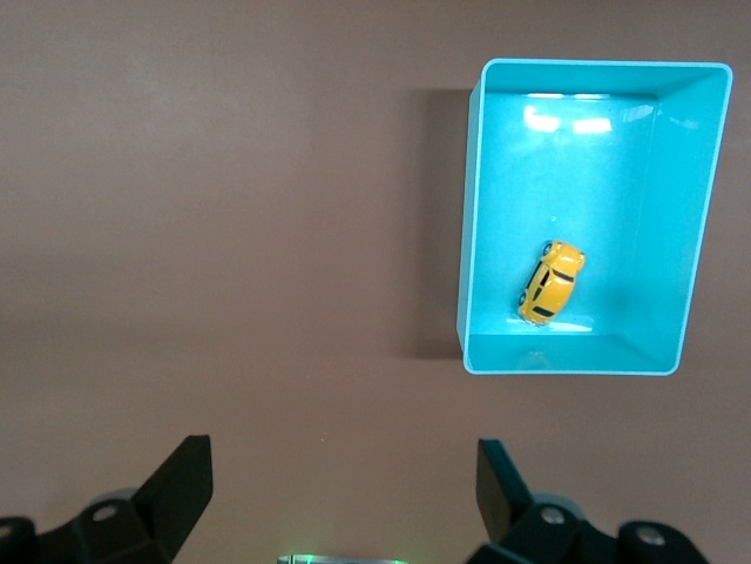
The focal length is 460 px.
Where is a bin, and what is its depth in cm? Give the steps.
Position in the image: (469, 212)
Endpoints: (583, 374), (601, 61)
Apparent span = √((601 - 583)² + (374 - 61)²) = 314 px
Physical span ≈ 32.2 cm
Distance = focal length · physical span / apparent span = 460 · 32.2 / 314 = 47.2 cm
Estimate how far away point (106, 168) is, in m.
0.54
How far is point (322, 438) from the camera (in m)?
0.63
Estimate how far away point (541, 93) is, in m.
0.53
